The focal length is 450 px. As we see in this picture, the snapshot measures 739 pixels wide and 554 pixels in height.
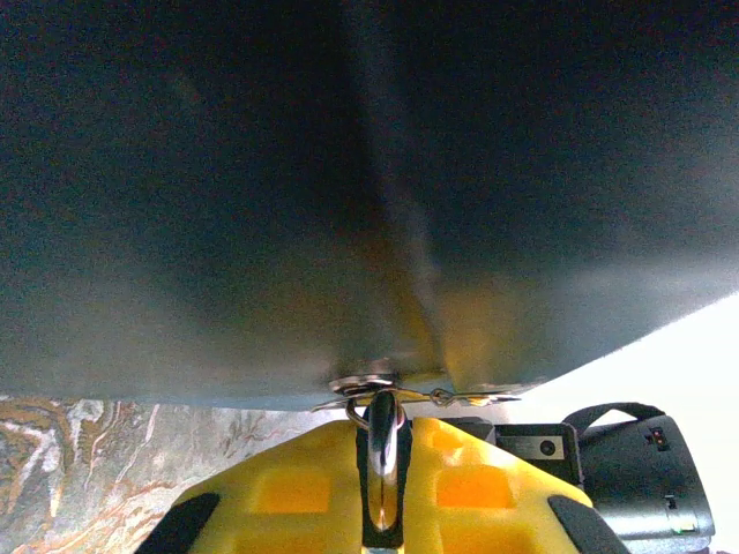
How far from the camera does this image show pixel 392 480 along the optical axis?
0.079m

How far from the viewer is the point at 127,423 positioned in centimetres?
10.5

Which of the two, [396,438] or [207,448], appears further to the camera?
[207,448]

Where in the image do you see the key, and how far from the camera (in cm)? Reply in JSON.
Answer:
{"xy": [383, 462], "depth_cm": 7.8}

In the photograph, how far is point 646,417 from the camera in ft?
0.786

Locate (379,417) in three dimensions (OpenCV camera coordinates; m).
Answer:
(0.001, 0.025, 0.081)

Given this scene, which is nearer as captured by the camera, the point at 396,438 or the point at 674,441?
the point at 396,438

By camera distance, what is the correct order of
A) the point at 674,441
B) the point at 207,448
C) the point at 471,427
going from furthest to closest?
the point at 674,441
the point at 471,427
the point at 207,448

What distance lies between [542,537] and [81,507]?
0.091 meters

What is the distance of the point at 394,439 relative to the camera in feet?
0.263

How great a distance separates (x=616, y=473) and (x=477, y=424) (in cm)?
8.8

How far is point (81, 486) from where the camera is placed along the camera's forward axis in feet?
0.303

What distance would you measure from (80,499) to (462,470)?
7.9 cm

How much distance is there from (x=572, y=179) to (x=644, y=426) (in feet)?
0.772

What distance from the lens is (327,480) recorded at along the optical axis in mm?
68

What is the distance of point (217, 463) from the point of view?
14.3 centimetres

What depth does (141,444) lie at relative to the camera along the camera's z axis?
10.9cm

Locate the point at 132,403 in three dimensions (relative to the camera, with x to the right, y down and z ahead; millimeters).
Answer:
(-57, 30, 106)
